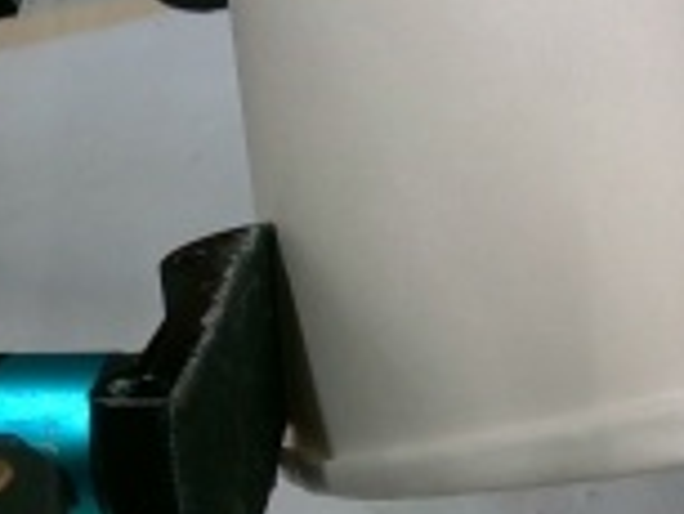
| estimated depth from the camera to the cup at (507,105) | 8.3 cm |
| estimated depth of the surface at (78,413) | 8.0 cm |
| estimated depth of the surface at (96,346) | 32.6 cm |
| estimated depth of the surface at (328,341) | 9.2 cm |
